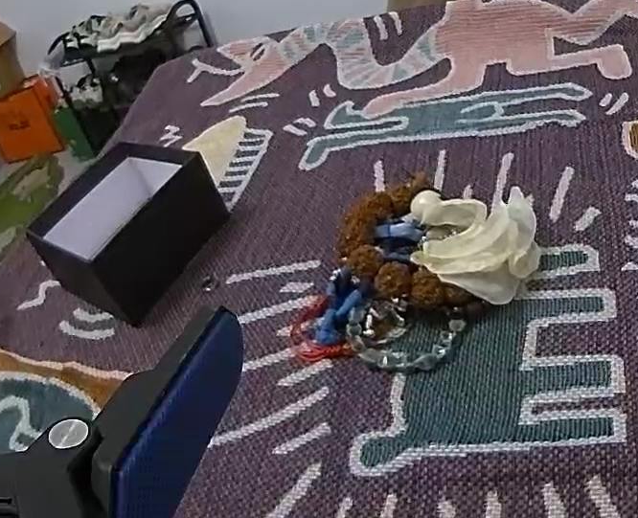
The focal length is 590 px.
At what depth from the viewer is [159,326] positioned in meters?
0.382

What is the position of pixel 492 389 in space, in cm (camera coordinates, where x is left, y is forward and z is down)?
(-8.1, 27.3, 6.5)

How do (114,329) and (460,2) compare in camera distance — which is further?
(460,2)

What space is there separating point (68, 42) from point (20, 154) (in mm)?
895

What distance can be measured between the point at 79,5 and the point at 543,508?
239.7 cm

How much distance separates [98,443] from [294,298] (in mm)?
281

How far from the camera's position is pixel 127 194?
0.405 meters

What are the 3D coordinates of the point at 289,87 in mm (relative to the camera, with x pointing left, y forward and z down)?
(32, 579, -170)

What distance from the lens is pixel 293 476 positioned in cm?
27.5

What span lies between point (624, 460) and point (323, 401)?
150 mm

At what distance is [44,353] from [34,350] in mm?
13

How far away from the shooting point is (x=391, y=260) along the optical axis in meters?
0.330

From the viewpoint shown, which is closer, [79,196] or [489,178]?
[489,178]

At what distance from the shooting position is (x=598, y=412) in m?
0.244

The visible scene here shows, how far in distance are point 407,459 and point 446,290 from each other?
0.089 meters

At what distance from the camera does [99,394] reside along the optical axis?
0.345m

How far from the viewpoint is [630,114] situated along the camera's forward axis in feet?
1.250

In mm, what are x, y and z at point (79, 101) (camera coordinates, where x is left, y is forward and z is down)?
(968, 2137, -562)

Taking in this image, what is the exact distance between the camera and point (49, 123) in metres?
2.425

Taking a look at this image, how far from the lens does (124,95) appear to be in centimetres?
203.8

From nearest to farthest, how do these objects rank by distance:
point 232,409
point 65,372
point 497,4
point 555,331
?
point 555,331 → point 232,409 → point 65,372 → point 497,4

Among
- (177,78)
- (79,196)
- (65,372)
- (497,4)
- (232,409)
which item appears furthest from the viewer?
(177,78)
